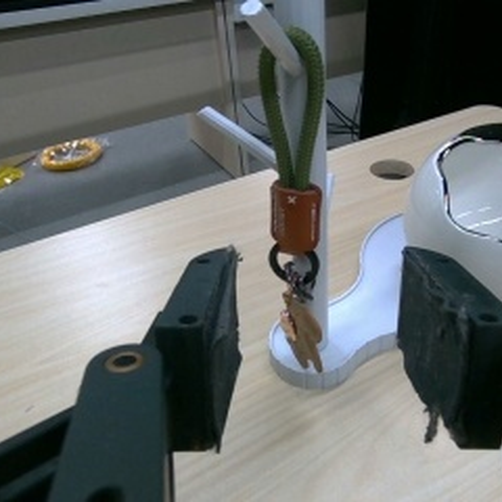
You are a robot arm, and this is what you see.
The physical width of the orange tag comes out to 2cm.
